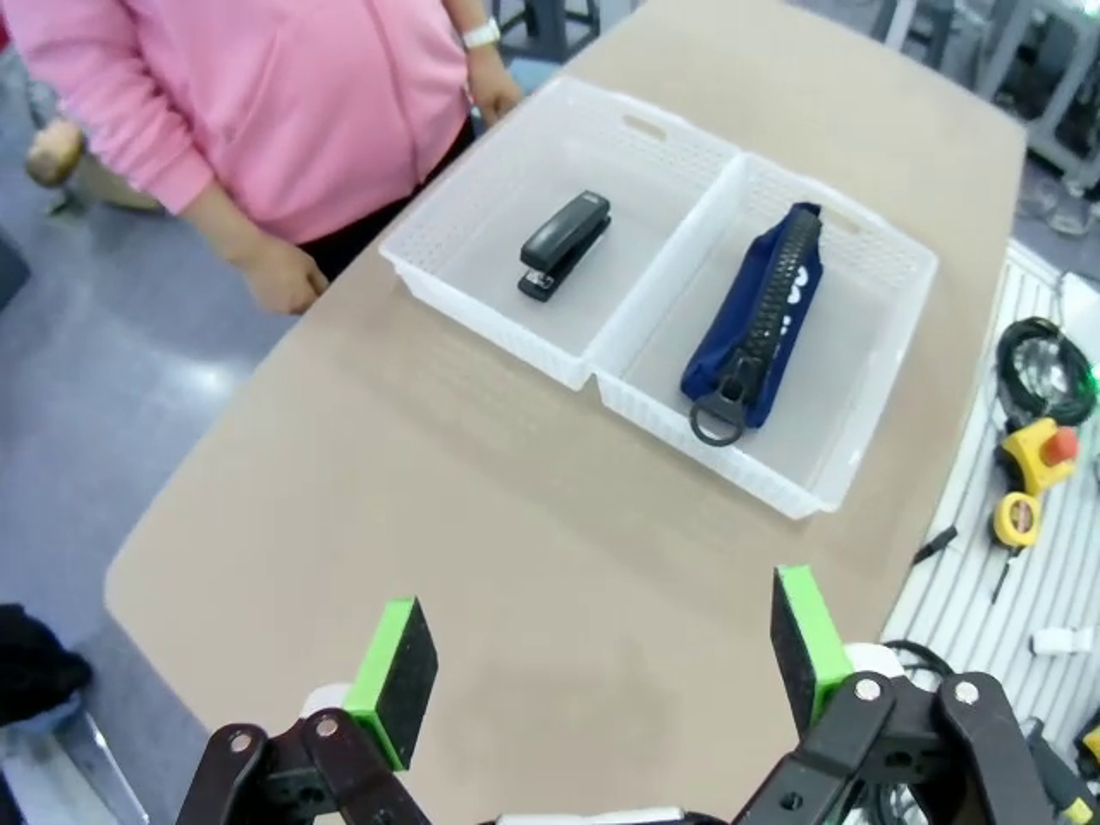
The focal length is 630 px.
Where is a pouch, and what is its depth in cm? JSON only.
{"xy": [757, 322], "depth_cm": 44.2}
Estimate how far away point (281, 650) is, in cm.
45.6
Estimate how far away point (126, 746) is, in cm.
124.0
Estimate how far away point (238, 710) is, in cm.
43.5
